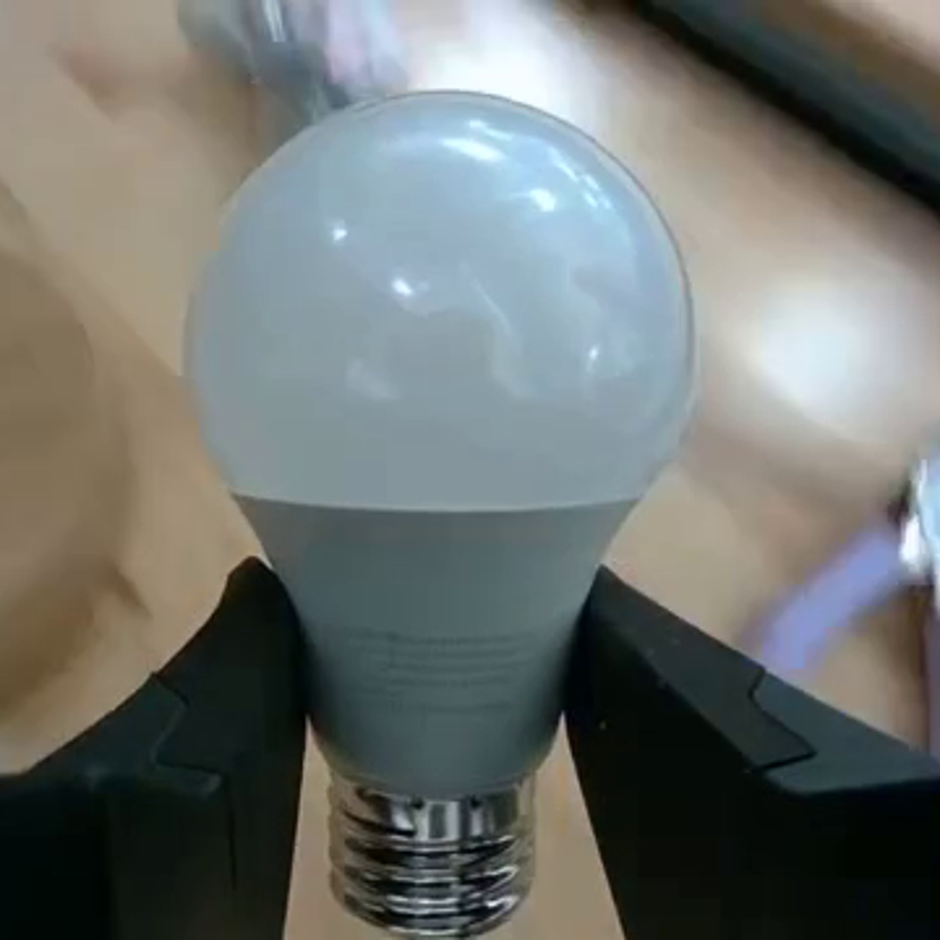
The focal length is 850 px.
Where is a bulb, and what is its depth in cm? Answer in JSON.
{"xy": [442, 351], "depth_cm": 8.0}
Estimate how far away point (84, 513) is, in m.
0.22
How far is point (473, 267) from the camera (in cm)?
8.1
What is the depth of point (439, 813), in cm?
9.6
